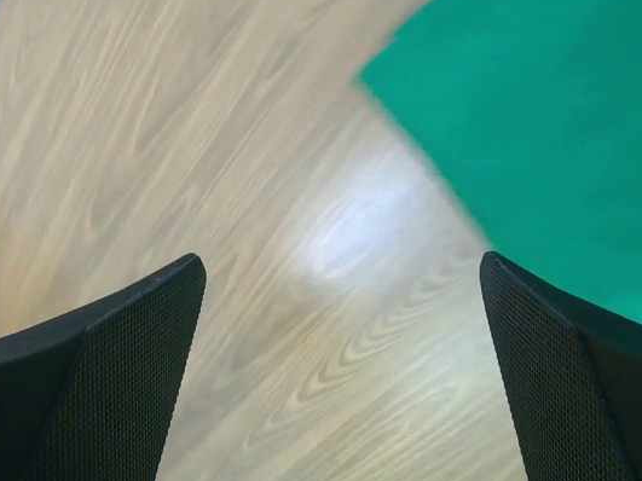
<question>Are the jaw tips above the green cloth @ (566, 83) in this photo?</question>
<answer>No</answer>
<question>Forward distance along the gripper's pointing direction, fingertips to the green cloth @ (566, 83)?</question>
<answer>14.1 cm</answer>
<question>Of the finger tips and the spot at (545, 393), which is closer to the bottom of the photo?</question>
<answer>The spot at (545, 393)</answer>
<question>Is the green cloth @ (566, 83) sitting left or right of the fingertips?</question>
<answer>Right</answer>
